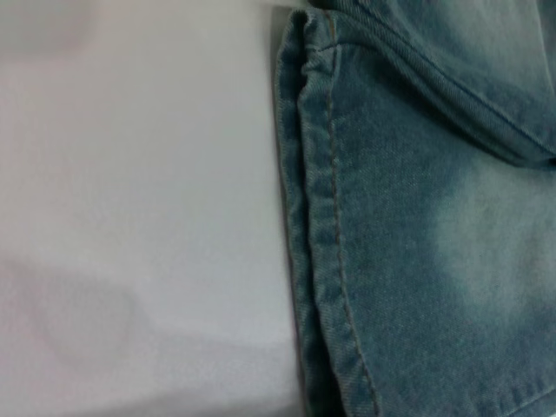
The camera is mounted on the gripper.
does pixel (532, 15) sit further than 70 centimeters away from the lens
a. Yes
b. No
b

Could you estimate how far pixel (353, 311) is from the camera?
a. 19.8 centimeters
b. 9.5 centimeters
a

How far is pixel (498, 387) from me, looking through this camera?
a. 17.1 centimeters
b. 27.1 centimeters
b

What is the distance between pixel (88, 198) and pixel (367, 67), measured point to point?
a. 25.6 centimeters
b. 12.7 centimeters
b

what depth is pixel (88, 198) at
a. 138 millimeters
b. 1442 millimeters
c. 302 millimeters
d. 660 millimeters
a

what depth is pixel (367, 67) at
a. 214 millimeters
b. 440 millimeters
a

